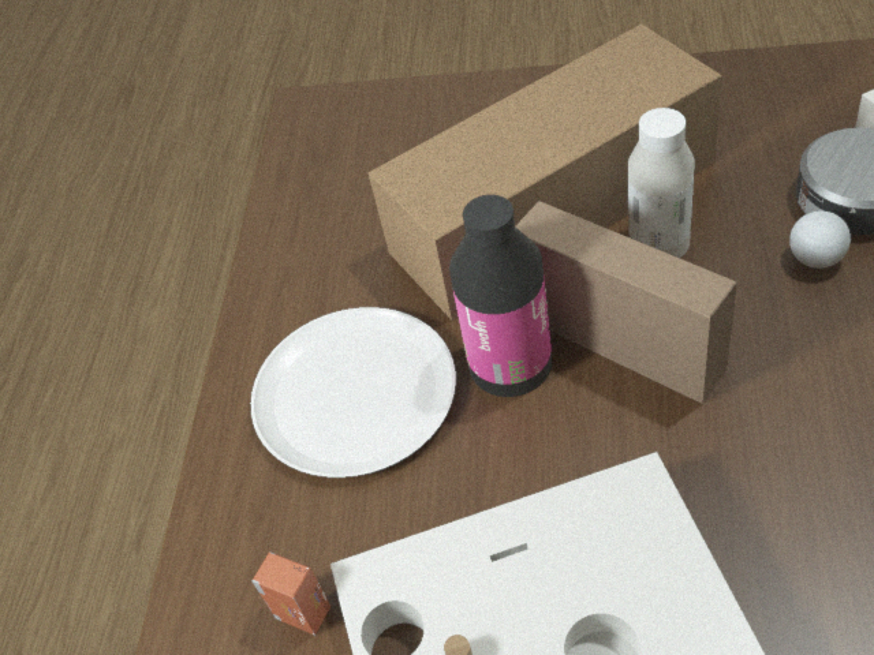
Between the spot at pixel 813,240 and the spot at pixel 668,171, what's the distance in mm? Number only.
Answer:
113
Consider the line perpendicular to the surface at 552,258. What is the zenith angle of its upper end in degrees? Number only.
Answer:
89
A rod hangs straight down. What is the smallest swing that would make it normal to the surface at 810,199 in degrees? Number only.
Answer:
90
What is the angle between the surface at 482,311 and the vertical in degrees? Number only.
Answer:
0
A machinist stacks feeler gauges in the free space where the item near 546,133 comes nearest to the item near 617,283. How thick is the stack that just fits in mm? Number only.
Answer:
19
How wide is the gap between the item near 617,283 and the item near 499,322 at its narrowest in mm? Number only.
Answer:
9
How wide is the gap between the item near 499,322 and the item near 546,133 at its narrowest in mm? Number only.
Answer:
29
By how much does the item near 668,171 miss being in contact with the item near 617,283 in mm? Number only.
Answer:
58
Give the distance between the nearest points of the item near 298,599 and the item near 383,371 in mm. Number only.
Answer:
76
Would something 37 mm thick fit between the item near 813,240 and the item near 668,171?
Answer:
Yes.
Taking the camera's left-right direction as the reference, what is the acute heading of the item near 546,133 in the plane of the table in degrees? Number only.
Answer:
33
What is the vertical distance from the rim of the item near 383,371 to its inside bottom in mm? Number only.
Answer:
8
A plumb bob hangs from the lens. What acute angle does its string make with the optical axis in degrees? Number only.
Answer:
40
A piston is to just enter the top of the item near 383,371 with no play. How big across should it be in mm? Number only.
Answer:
139
